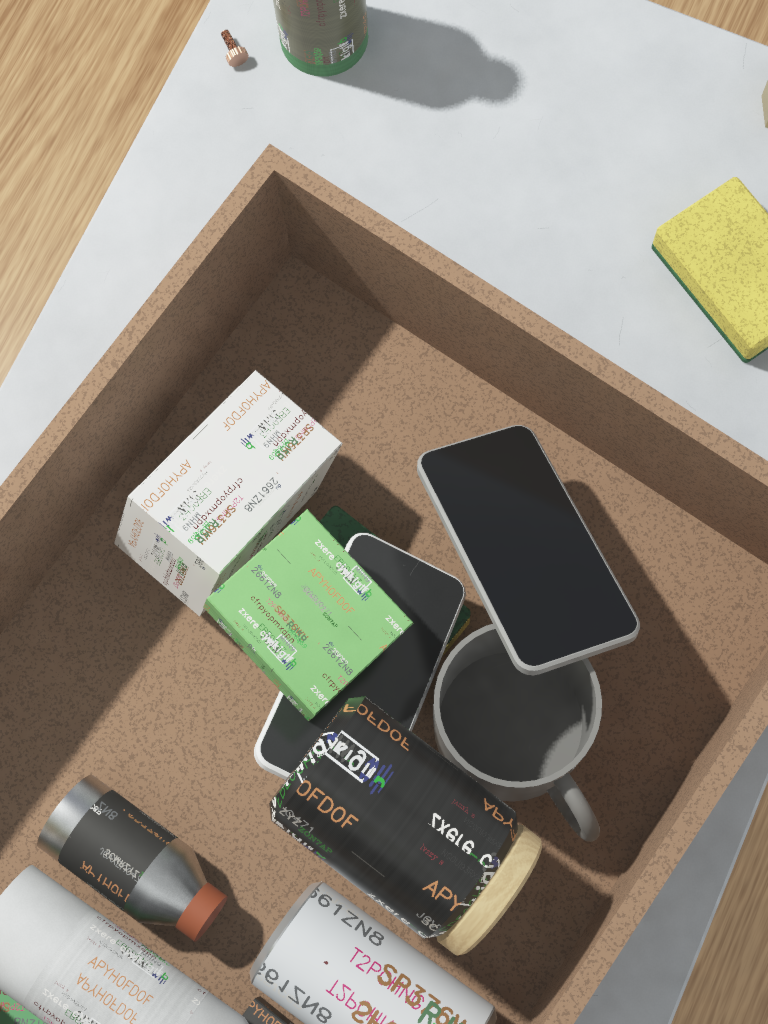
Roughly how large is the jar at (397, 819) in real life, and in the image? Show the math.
True size ~ 12.1 cm
Edges: (308, 751), (509, 905)
Apparent size = sqrt((509 - 308)**2 + (905 - 751)**2) = 253 px
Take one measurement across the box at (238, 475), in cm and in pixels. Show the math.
True size ~ 12.7 cm
Edges: (148, 572), (301, 409)
Apparent size = sqrt((301 - 148)**2 + (572 - 409)**2) = 224 px
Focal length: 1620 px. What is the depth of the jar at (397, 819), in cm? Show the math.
Depth = focal length * true size / apparent size = 1620 * 12.1 / 253 = 77.5 cm
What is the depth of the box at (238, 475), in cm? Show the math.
Depth = focal length * true size / apparent size = 1620 * 12.7 / 224 = 91.8 cm
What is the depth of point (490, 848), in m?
0.78
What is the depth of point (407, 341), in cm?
100.3
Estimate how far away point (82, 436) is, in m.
0.89
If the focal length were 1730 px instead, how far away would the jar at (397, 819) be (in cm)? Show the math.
Depth = focal length * true size / apparent size = 1730 * 12.1 / 253 = 82.7 cm
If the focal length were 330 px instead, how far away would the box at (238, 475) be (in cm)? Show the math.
Depth = focal length * true size / apparent size = 330 * 12.7 / 224 = 18.7 cm
